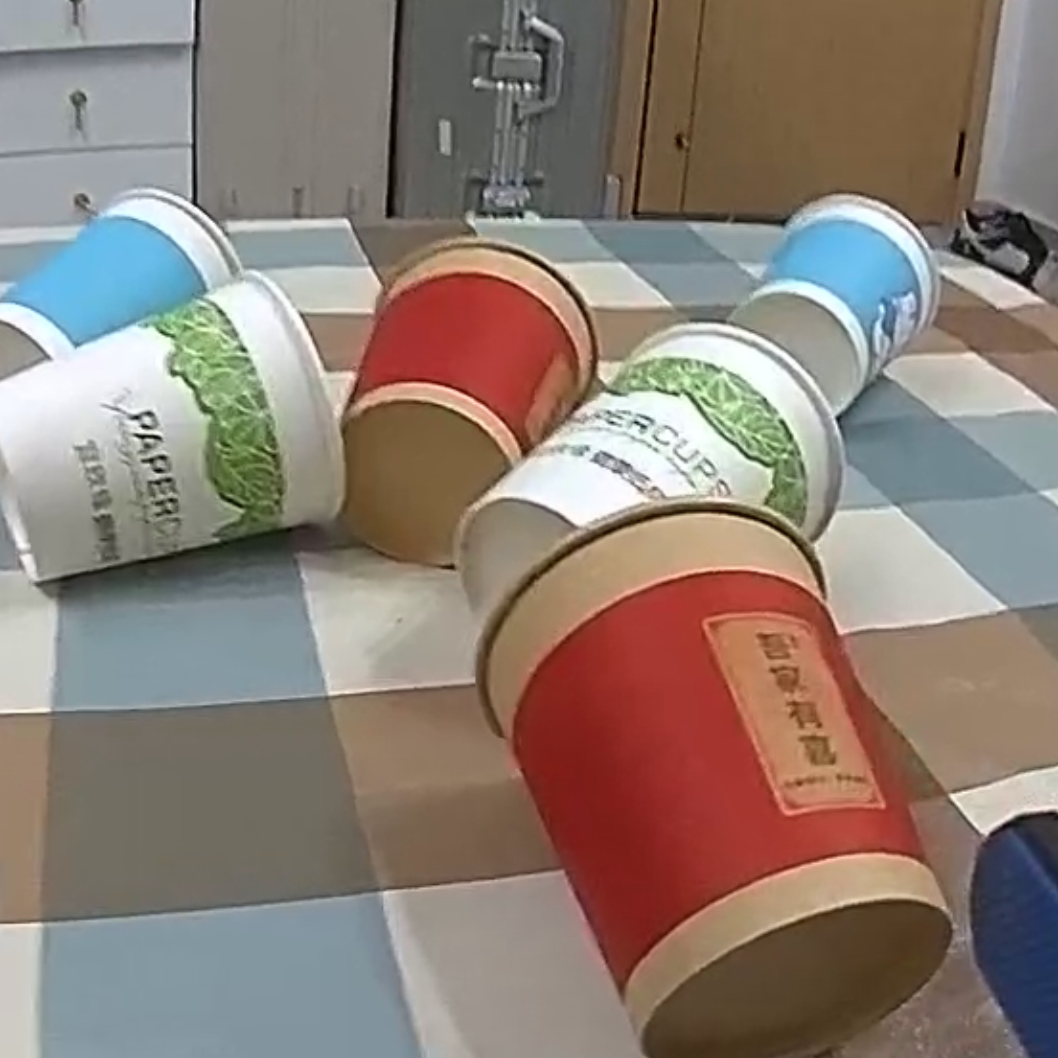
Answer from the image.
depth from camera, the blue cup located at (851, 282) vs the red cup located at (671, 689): farther
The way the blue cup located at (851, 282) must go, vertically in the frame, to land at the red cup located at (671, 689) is down.
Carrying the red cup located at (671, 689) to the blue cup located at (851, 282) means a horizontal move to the right in the frame.
